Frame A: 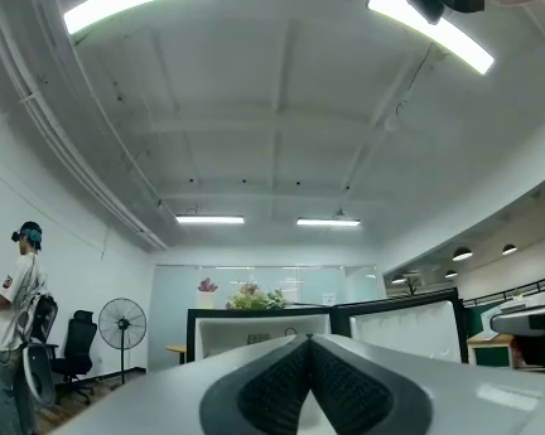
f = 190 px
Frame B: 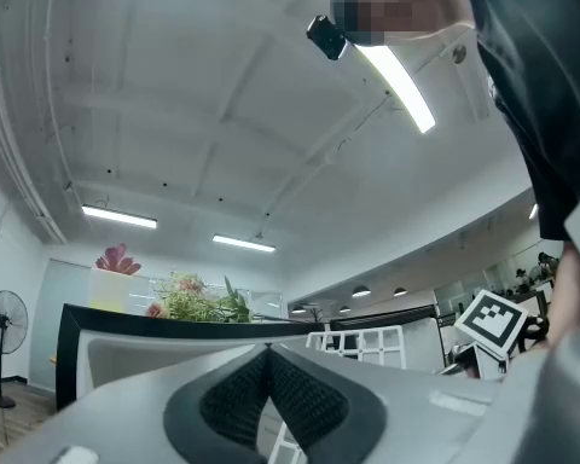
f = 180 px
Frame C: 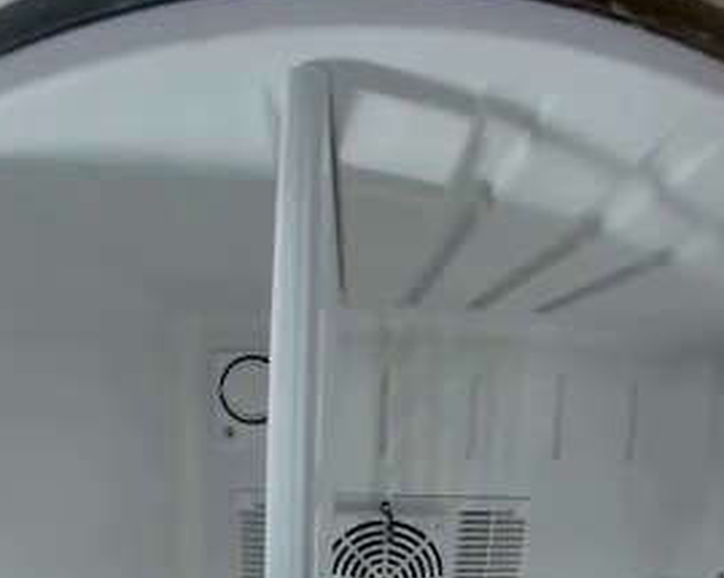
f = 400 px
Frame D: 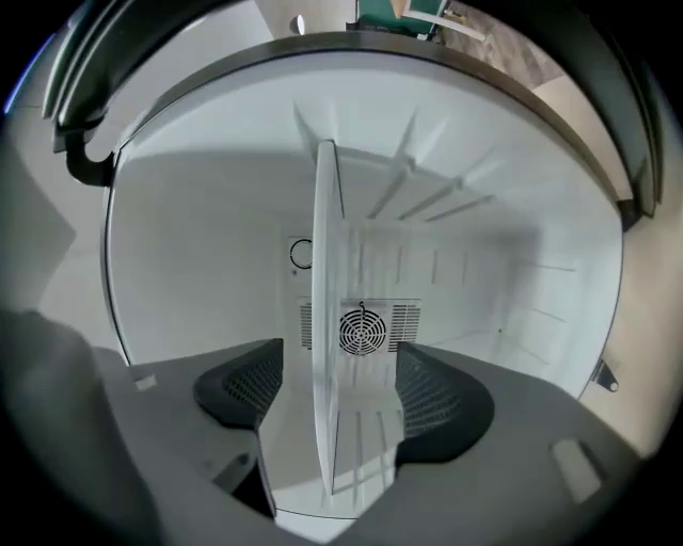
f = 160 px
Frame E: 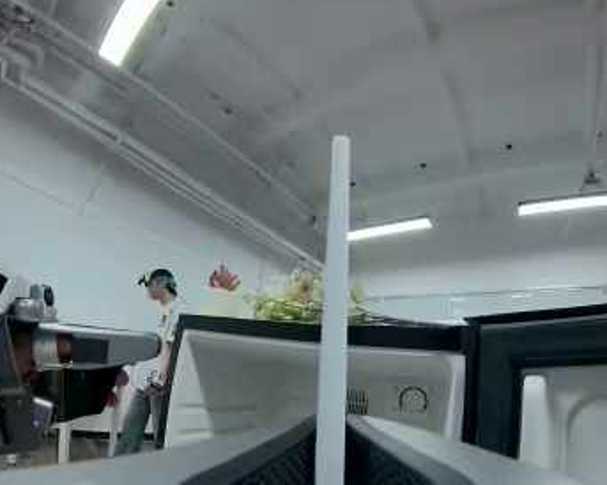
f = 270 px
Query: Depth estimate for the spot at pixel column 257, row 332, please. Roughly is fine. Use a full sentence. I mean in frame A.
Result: The spot at pixel column 257, row 332 lies at roughly 0.6m from the camera.
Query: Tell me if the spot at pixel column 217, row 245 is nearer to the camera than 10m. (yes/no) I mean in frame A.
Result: yes
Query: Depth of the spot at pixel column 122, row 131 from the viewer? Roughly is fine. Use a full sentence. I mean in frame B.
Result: The picture puts the spot at pixel column 122, row 131 at a depth of 2.0m.
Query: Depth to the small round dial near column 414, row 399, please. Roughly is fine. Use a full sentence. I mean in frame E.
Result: As far as I can tell, the small round dial near column 414, row 399 is 0.4m from the camera.
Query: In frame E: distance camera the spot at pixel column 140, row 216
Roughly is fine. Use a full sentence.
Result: Looking through the camera, the spot at pixel column 140, row 216 is about 3.0m away.
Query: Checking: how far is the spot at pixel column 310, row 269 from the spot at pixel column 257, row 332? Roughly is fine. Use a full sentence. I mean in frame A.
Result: The segment joining the spot at pixel column 310, row 269 and the spot at pixel column 257, row 332 has a length of 4.3m.
